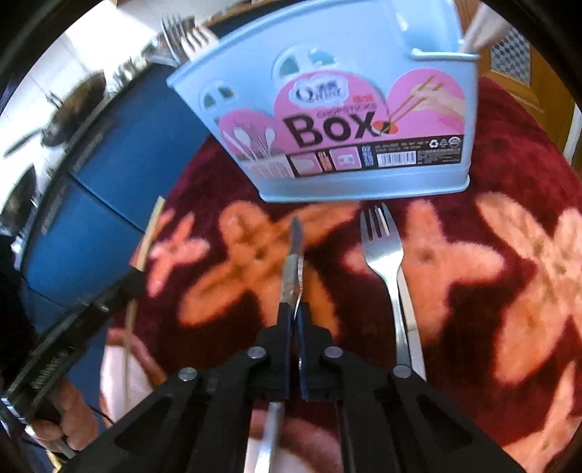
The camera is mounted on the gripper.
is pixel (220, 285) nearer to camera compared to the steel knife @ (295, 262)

nope

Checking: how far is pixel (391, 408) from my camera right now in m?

0.055 m

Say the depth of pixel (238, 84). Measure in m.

0.098 m

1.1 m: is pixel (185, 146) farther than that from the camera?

nope

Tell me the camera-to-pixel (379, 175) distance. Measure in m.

0.139 m

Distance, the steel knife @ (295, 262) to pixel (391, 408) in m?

0.101 m

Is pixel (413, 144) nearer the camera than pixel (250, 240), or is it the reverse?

pixel (413, 144)

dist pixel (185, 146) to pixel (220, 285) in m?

0.527 m

